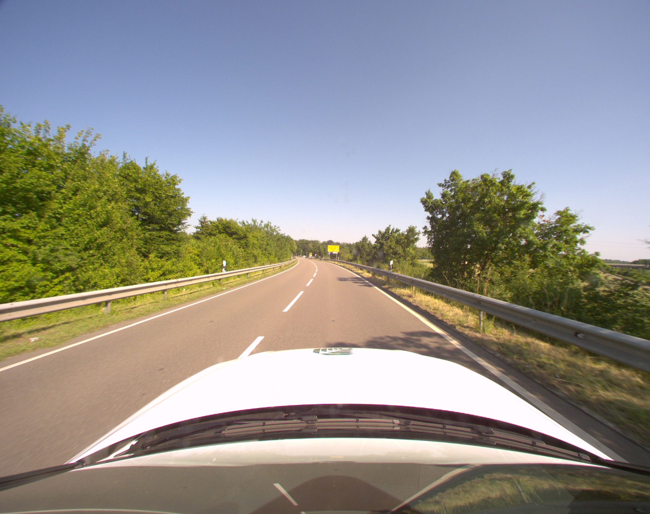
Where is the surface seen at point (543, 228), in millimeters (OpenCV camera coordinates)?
(7513, -931, 8525)

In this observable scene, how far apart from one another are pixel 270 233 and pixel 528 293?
120 ft

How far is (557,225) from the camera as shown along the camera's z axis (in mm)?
7988

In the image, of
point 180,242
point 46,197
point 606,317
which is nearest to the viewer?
point 606,317

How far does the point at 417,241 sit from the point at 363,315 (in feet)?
66.7

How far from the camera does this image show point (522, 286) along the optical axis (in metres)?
6.77

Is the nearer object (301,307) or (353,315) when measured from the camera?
(353,315)

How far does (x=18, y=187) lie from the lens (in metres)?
6.42

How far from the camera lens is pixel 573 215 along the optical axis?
812 centimetres

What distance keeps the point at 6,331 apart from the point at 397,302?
31.3ft

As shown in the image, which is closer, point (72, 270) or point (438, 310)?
point (438, 310)

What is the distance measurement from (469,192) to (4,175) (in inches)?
593

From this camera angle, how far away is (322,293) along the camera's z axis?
1007 cm

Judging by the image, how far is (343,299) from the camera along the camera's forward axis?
8573 millimetres

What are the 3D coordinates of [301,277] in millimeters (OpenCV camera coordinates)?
(-2070, 1565, 17800)

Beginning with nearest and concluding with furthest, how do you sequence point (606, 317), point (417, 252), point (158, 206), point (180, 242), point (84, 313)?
1. point (606, 317)
2. point (84, 313)
3. point (158, 206)
4. point (180, 242)
5. point (417, 252)

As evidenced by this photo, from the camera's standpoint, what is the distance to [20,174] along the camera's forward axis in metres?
6.99

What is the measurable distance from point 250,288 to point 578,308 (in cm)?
1148

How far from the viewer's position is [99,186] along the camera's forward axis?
8.54 m

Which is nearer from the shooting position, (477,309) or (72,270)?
(477,309)

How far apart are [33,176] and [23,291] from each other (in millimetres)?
3016

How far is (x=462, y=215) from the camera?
10929mm

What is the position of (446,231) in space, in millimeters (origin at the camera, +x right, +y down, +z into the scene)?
(5871, -1188, 12192)
